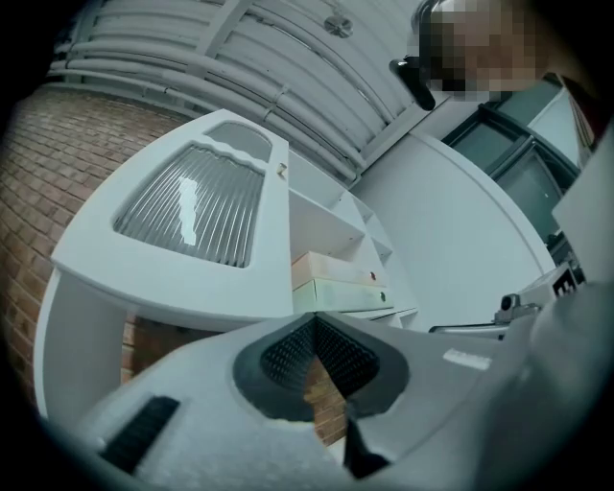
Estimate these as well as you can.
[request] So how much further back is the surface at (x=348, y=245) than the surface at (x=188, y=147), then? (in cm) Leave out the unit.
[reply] 41.1
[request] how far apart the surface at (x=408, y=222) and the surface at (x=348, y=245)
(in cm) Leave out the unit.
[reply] 72.5
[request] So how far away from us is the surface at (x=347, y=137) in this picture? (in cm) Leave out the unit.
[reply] 135.7
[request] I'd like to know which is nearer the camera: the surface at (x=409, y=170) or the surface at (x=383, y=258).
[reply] surface at (x=383, y=258)
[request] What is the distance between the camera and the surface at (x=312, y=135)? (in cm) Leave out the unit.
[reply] 103.8
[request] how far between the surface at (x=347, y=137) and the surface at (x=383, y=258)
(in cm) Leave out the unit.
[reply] 138.6
